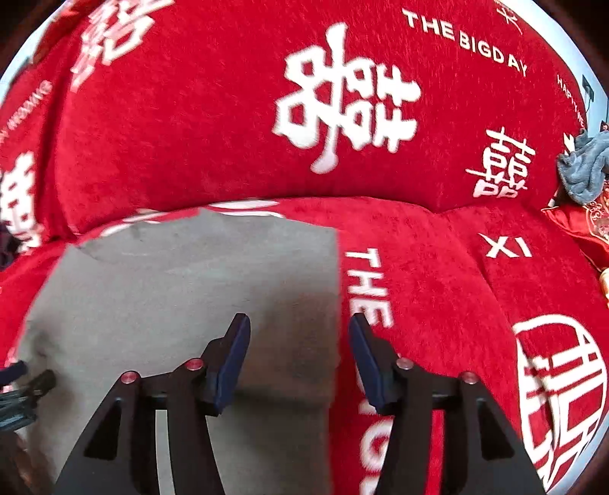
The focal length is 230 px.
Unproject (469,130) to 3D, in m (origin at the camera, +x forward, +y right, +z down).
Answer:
(0.258, 0.275, -0.209)

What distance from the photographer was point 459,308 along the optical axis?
190 millimetres

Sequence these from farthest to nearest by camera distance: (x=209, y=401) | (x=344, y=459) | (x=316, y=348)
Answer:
(x=316, y=348) > (x=344, y=459) > (x=209, y=401)

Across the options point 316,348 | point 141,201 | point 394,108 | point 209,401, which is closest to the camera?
point 209,401

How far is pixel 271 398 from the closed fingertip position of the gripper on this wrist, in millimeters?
60

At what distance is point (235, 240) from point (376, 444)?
24.0 centimetres

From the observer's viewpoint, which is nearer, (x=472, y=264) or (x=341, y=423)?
(x=341, y=423)

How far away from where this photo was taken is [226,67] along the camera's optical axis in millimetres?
207

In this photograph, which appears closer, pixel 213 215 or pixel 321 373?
pixel 321 373

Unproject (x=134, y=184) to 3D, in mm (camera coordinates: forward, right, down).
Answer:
(286, -256, -118)

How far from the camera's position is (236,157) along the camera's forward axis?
278mm

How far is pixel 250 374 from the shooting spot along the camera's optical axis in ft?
0.49

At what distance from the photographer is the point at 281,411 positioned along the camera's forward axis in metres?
0.13

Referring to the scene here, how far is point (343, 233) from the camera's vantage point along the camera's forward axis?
0.913 feet

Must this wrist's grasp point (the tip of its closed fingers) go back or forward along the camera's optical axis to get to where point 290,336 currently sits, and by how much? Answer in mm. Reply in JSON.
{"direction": "forward", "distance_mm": 42}

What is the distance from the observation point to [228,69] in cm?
20.8

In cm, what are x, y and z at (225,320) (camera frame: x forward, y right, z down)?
(18.3, -6.0, 5.0)

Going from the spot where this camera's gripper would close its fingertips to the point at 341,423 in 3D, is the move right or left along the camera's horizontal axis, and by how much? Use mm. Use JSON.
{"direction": "right", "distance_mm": 27}

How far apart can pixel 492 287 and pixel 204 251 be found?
1.217 feet

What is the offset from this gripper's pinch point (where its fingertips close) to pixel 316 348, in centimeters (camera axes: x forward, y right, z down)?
(3.1, 1.2, 2.8)

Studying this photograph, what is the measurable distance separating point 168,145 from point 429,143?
369mm

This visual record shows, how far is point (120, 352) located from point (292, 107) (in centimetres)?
32.0

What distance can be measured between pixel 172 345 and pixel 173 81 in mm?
314

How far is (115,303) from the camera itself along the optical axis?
0.649 feet

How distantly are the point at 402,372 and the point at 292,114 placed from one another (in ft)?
0.92

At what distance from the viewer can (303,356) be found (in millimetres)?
158
